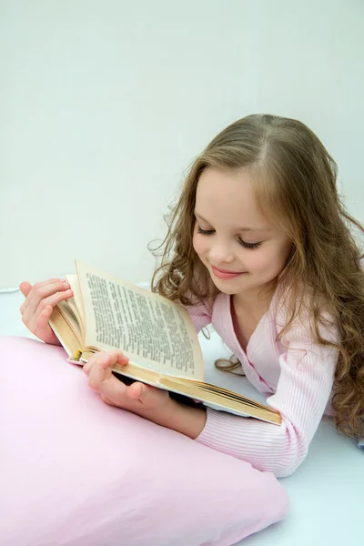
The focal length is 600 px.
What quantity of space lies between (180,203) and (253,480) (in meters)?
0.46

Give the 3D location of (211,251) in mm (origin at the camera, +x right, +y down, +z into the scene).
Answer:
(43, -31, 874)

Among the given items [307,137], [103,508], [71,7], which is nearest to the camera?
[103,508]

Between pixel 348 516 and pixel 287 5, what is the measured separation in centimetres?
159

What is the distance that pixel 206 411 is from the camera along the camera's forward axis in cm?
87

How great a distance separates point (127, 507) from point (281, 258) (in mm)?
416

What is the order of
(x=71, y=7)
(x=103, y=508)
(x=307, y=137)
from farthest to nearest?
(x=71, y=7)
(x=307, y=137)
(x=103, y=508)

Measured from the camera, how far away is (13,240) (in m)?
1.73

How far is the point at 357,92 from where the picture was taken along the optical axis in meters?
1.96

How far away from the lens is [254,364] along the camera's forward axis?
3.41ft

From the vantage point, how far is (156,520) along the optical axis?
0.70m

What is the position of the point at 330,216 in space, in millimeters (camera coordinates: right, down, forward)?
(225, -86, 910)

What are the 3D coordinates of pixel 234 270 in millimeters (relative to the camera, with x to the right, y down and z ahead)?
(77, -3, 883)

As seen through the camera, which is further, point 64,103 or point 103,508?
point 64,103

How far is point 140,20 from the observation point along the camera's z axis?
1.78 meters

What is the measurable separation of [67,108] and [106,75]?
6.0 inches

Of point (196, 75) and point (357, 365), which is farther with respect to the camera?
point (196, 75)

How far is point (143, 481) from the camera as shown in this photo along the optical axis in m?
0.71

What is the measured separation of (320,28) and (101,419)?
1.59 m

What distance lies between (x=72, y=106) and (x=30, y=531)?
1362mm

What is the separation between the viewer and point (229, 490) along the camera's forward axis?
2.48ft

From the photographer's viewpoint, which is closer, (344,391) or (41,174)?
(344,391)

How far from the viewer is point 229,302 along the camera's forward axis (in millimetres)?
1071
